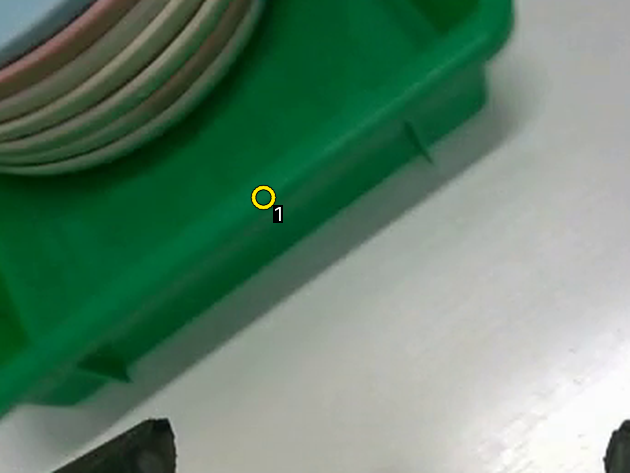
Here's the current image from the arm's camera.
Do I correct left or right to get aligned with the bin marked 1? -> For the bin marked 1, it's left.
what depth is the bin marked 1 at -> Looks like 23 centimeters.
